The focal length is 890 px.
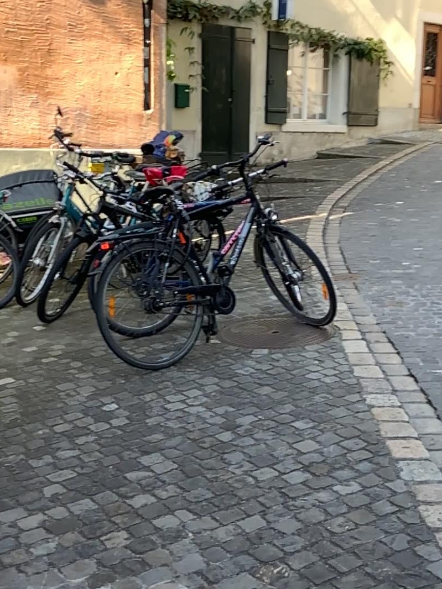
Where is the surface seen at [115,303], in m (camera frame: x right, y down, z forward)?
(-0.56, 0.05, 4.78)

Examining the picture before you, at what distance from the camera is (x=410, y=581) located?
2604 millimetres

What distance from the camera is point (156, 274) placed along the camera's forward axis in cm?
486

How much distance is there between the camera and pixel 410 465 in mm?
3431

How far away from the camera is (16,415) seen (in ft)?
13.8

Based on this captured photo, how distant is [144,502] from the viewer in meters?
3.23

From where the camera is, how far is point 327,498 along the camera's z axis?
3164 millimetres

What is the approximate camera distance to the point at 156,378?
15.2 ft

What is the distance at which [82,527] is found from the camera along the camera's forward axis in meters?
3.08

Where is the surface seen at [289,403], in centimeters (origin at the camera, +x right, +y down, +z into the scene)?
(32, 51, 416)

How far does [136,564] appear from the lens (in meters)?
2.81
